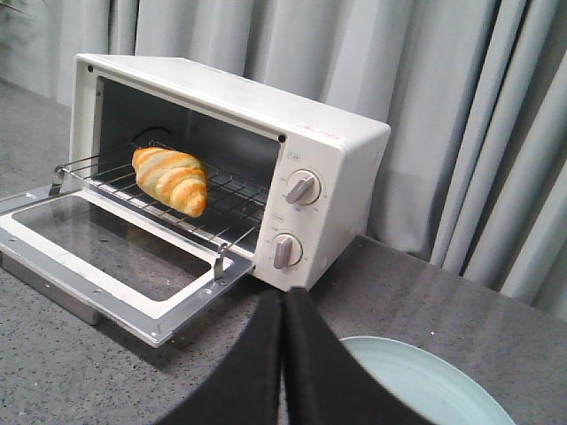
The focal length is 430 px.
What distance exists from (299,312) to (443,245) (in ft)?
2.097

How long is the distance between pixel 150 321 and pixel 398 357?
249 millimetres

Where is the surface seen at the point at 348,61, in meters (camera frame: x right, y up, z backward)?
(0.097, 0.224, -0.687)

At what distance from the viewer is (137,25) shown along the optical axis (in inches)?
34.09

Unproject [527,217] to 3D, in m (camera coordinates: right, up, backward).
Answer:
(0.352, -0.021, -0.641)

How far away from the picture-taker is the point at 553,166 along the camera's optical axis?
23.99 inches

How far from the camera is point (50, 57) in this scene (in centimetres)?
100.2

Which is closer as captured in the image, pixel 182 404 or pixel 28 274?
pixel 182 404

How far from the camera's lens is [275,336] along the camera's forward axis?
8.7 centimetres

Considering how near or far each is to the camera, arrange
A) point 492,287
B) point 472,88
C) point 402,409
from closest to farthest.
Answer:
point 402,409 → point 472,88 → point 492,287

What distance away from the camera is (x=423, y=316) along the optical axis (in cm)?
55.6

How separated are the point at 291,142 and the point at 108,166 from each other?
0.999 ft

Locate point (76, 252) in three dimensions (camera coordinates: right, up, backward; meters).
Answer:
(-0.243, -0.057, -0.504)

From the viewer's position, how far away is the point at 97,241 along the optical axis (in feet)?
1.752

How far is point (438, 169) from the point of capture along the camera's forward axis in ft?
2.213

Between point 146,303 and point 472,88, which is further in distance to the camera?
point 472,88

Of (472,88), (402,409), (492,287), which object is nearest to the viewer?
(402,409)

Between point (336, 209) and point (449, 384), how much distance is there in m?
0.205

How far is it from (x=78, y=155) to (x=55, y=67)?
54.9 centimetres

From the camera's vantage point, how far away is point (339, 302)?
0.542 metres

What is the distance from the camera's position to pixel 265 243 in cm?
47.9

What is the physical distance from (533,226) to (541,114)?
0.159 meters

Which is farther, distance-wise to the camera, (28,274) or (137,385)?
(28,274)
